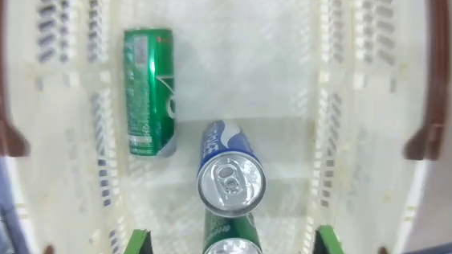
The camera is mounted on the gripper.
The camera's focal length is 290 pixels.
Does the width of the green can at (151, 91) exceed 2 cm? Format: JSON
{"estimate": true}
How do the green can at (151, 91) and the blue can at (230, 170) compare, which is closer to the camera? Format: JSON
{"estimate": "blue can"}
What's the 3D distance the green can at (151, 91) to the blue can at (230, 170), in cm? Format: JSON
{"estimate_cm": 11.8}
